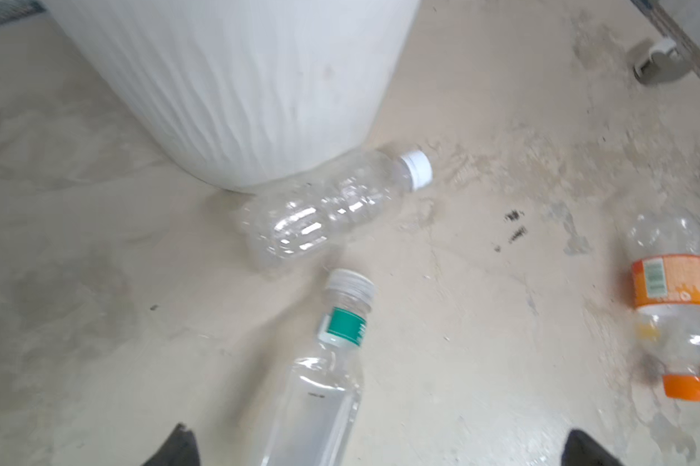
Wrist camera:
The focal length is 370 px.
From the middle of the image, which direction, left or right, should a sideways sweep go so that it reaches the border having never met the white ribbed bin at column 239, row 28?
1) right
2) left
1) right
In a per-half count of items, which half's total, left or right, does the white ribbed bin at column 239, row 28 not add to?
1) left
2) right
2) right
